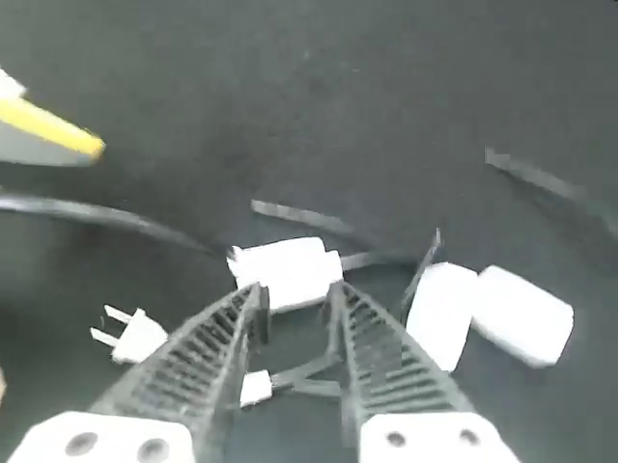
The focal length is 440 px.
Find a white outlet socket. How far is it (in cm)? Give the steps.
Pixel: (286, 272)
Opposite edges: (281, 241), (290, 308)
Apparent size = √((290 − 281)² + (308 − 241)²) = 68 px
True size ≈ 3.7 cm
Depth = focal length × true size ÷ apparent size = 440 × 3.7 ÷ 68 = 23.9 cm
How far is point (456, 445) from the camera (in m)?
0.072
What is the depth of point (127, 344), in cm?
22.1
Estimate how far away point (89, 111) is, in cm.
26.1
